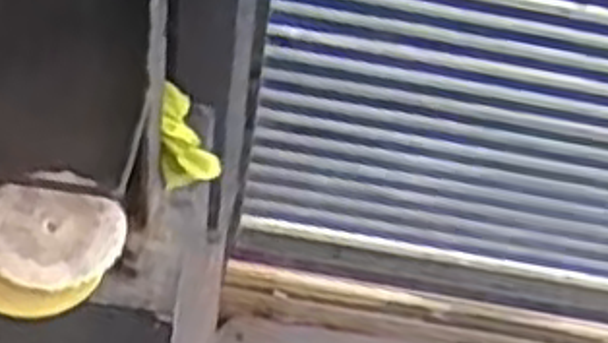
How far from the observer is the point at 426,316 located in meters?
2.404

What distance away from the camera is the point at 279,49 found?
6.682 feet

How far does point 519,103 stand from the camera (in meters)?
1.997

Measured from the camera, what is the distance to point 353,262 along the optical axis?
2.388 metres

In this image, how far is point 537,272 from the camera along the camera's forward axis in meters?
2.297

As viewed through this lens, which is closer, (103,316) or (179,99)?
(103,316)

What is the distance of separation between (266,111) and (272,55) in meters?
0.143

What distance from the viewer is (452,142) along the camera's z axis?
2.119 m

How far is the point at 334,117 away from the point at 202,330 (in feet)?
1.469

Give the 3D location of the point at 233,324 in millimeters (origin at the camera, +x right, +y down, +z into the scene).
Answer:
(-138, 300, 2348)

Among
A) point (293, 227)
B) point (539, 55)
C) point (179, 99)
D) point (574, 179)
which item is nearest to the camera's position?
point (179, 99)

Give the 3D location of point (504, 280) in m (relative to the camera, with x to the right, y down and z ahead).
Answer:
(0.394, 0.213, 2.323)

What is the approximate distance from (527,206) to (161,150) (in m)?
0.981

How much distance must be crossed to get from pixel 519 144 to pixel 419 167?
19.9 cm

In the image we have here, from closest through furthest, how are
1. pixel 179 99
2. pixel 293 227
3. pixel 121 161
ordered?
1. pixel 121 161
2. pixel 179 99
3. pixel 293 227

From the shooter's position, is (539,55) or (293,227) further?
(293,227)

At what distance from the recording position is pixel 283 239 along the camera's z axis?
2404mm

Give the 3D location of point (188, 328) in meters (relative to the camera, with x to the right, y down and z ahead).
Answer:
(-0.186, 0.253, 1.940)

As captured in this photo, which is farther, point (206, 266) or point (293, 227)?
point (293, 227)

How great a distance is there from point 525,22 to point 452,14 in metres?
0.117

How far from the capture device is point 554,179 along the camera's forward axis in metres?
2.146

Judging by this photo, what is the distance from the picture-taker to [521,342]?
93.28 inches

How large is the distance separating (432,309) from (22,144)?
1.317 m
